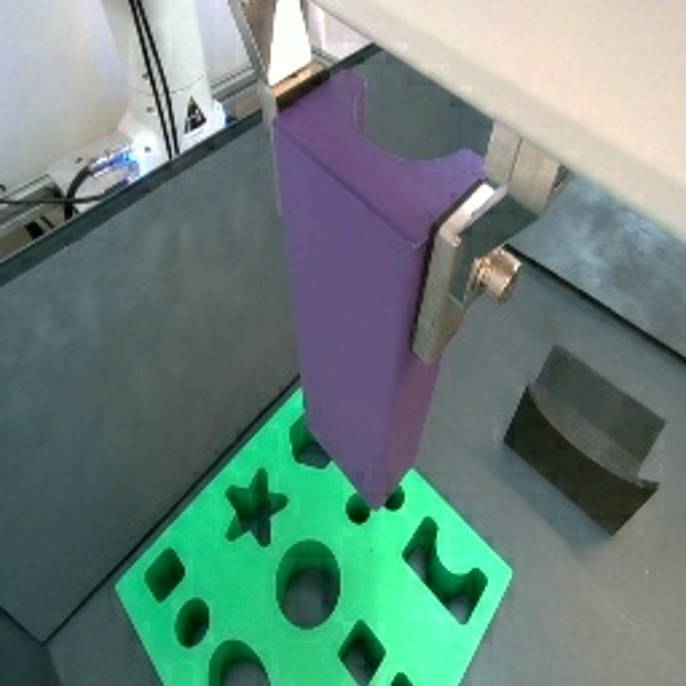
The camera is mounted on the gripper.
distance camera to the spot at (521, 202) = 91 mm
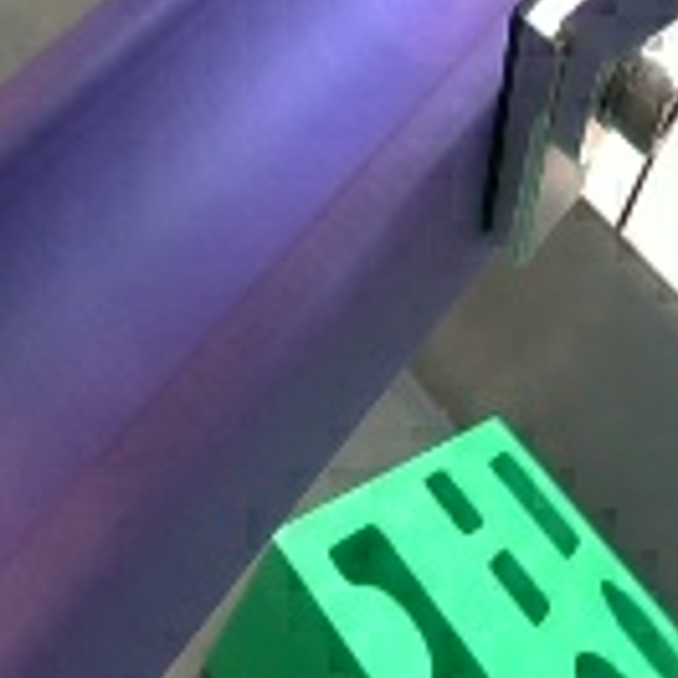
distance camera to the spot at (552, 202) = 196 mm
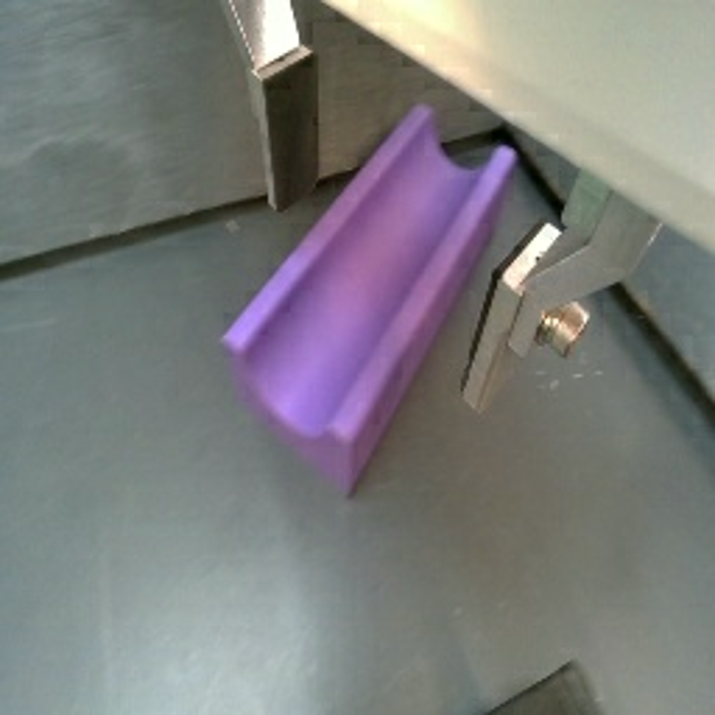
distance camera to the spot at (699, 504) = 175 mm
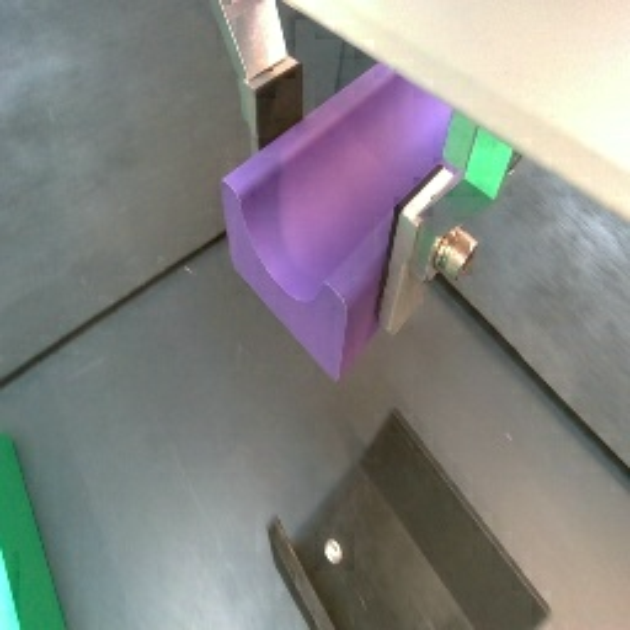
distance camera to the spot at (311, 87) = 395 mm
